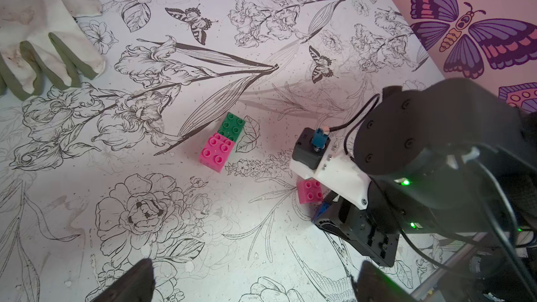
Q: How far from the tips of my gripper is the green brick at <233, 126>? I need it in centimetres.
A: ~24.1 centimetres
